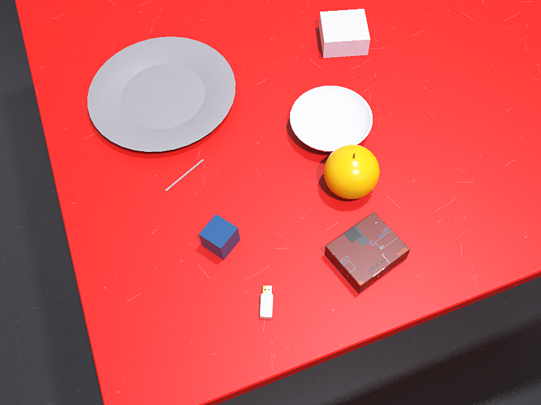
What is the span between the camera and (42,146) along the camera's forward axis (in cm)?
166.3

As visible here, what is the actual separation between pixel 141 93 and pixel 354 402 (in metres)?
0.82

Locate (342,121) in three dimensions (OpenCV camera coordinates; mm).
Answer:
(112, -126, 884)

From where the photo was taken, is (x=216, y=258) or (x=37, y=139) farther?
(x=37, y=139)

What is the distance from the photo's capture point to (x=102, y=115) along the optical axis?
89.7cm

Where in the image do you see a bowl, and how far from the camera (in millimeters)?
(331,118), 888 millimeters

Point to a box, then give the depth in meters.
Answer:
(344, 33), 0.932 meters

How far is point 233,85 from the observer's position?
35.95 inches

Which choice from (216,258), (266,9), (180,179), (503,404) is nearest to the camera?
(216,258)

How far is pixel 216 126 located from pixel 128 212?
18.7cm

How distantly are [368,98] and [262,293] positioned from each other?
1.209 ft

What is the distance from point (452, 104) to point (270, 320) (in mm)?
453

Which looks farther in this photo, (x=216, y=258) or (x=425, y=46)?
(x=425, y=46)

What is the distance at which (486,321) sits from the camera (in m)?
1.36

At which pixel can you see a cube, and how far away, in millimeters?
(220, 236), 756 millimeters

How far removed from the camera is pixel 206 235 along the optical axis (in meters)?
0.76

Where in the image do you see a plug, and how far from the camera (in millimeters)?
(266, 302), 738 millimeters

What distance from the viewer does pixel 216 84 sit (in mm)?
922

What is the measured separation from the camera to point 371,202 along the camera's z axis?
2.679 ft

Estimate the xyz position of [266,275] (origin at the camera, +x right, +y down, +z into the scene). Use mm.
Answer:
(-5, 98, 767)

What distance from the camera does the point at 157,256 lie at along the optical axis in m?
0.79
